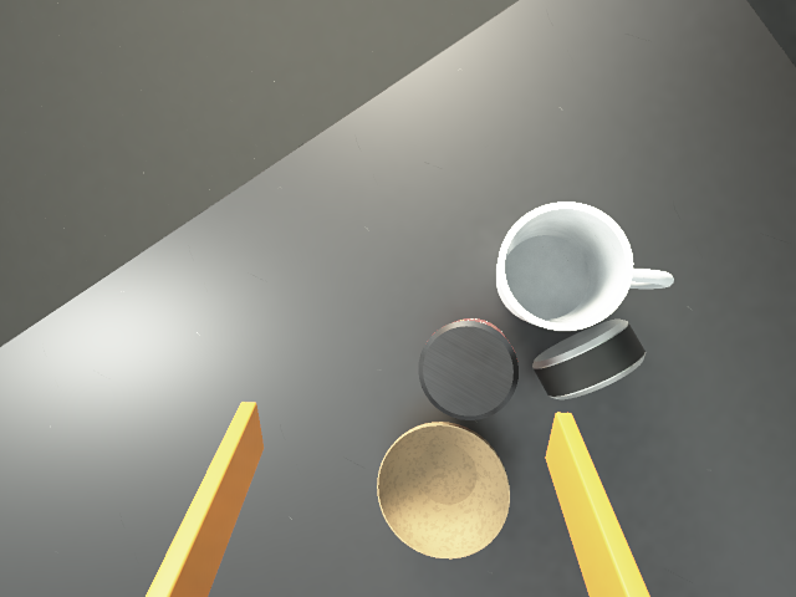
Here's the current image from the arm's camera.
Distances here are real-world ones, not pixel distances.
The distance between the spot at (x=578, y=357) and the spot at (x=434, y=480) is 19.3 cm.
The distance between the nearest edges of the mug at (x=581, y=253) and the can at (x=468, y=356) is 1.9 cm.
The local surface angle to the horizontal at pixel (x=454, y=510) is 33 deg.
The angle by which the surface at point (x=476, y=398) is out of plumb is 90 deg.
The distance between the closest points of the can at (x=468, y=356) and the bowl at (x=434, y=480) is 2.1 cm.
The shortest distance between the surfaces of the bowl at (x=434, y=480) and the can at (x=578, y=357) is 6.6 cm.
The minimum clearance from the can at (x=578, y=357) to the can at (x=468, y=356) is 1.6 cm.
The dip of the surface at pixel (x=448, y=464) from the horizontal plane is 0 deg.
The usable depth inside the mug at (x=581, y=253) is 11.1 cm.
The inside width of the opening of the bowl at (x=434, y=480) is 11.3 cm.
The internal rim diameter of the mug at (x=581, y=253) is 8.0 cm.
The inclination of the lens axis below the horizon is 79 deg.
